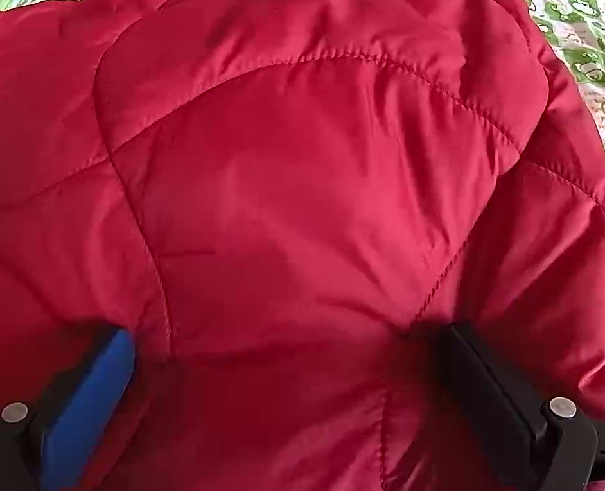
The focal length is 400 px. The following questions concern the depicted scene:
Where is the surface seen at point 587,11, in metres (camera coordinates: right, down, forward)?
(0.294, -0.227, 0.268)

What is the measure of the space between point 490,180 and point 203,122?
0.086 metres

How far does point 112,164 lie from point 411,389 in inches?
4.23

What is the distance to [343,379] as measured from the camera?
0.309 ft

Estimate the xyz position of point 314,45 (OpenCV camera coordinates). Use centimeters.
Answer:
(0.5, -6.6, 12.0)

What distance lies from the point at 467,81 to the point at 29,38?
0.266 metres

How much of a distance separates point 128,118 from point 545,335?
14.2 cm

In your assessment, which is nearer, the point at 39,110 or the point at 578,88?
the point at 39,110

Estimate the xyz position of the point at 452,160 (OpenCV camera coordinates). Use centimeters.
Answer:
(4.3, -2.4, 10.4)

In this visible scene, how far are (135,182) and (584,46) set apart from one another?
338 mm

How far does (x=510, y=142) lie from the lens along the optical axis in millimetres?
109

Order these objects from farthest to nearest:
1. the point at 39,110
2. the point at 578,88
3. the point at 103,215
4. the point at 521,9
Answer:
1. the point at 578,88
2. the point at 521,9
3. the point at 39,110
4. the point at 103,215

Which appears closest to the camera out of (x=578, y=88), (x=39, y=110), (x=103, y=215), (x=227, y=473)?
(x=227, y=473)

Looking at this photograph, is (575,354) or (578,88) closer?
(575,354)

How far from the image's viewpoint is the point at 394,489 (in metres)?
0.084

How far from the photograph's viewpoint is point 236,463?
8.4cm

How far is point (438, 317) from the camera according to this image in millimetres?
103

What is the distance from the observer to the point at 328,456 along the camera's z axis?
3.36 inches

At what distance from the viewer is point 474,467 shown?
0.266 ft

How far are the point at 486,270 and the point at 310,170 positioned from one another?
0.056 meters

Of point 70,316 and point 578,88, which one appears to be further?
point 578,88

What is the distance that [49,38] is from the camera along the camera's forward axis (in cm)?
19.3

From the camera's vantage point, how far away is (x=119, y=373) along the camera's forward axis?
9.1 centimetres
